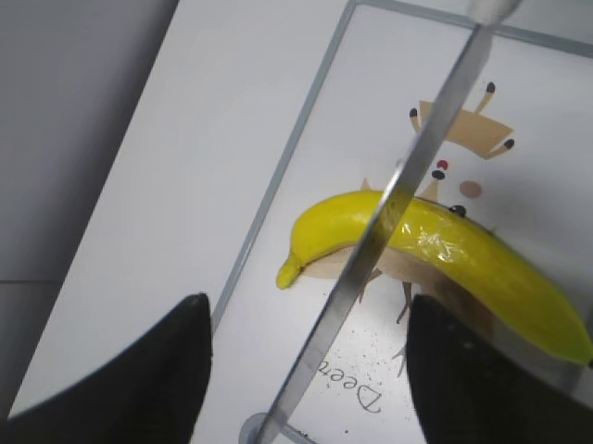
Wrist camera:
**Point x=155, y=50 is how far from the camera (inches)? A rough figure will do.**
It's roughly 17in from the lens.

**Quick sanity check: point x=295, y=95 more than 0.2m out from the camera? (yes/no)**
Yes.

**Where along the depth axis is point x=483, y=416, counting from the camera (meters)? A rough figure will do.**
I'd say 0.07m.

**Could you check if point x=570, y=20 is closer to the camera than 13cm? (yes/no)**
No.

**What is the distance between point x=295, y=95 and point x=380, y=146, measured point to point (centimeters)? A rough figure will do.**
Just about 8cm.

